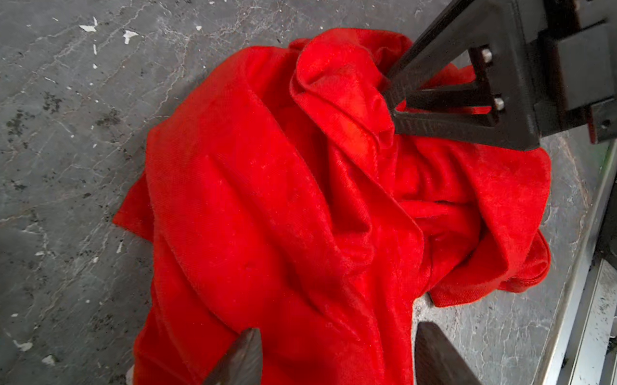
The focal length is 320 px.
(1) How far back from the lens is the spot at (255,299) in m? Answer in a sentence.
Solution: The range from the camera to the spot at (255,299) is 0.136 m.
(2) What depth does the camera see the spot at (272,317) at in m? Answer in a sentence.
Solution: The estimated depth of the spot at (272,317) from the camera is 0.135 m.
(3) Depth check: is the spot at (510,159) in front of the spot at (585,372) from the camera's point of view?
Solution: yes
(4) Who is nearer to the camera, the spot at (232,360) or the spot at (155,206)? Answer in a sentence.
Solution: In this photo, of the spot at (232,360) and the spot at (155,206), the one closer to the camera is the spot at (232,360).
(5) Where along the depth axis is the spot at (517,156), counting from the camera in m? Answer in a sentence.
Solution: Looking through the camera, the spot at (517,156) is about 0.163 m away.
